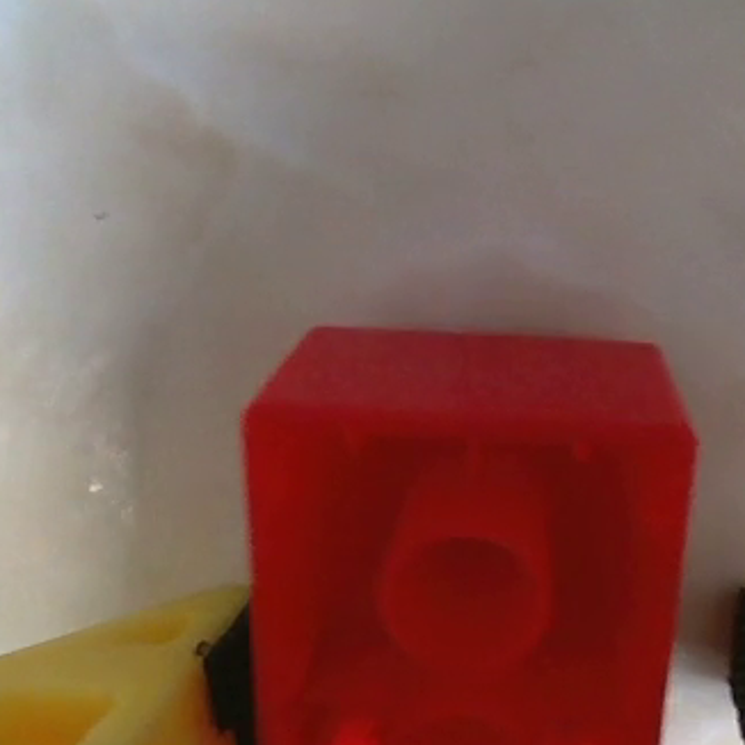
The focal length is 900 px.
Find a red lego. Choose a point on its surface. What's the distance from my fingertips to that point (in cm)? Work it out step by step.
Where the fingertips would meet: at (511, 630), depth ≈ 9.3 cm
Red lego: at (471, 497), depth ≈ 6.5 cm
Forward = object depth − fingertip depth = 6.5 − 9.3 = -2.8 cm
Right of the fingertips ≈ -0.3 cm
Down from the fingertips ≈ -2.0 cm
Distance = √(forward² + right² + down²) = √((-2.8)² + (-0.3)² + (-2.0)²) = 3.5 cm
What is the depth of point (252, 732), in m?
0.083
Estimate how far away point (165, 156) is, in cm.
8.1
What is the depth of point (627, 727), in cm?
7.0
